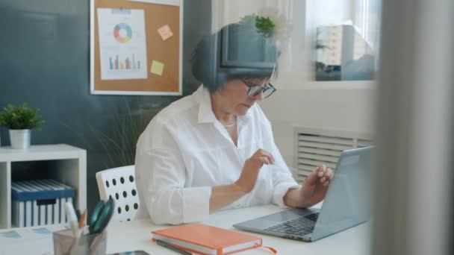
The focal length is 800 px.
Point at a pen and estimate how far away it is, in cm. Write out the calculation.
Position in the image: (72, 219)
Edge pixels: (67, 202), (77, 237)
Size in pixels = √((77 - 67)² + (237 - 202)²) = 36 px
Physical size ≈ 7.4 cm
Depth = focal length × physical size / size in pixels = 800 × 7.4 / 36 = 164.4 cm
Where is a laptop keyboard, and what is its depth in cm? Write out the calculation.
Position in the image: (296, 225)
Edge pixels: (265, 230), (316, 220)
Size in pixels = √((316 - 265)² + (230 - 220)²) = 52 px
Physical size ≈ 12.9 cm
Depth = focal length × physical size / size in pixels = 800 × 12.9 / 52 = 198.5 cm
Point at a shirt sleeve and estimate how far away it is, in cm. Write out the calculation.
Position in the image: (166, 180)
Edge pixels: (145, 130), (187, 222)
Size in pixels = √((187 - 145)² + (222 - 130)²) = 101 px
Physical size ≈ 28.0 cm
Depth = focal length × physical size / size in pixels = 800 × 28.0 / 101 = 221.8 cm
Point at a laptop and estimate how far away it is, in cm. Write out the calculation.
Position in the image: (333, 206)
Edge pixels: (246, 230), (373, 165)
Size in pixels = √((373 - 246)² + (230 - 165)²) = 143 px
Physical size ≈ 32.4 cm
Depth = focal length × physical size / size in pixels = 800 × 32.4 / 143 = 181.3 cm
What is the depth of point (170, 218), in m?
2.096
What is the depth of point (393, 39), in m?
0.849
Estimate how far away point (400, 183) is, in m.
0.856
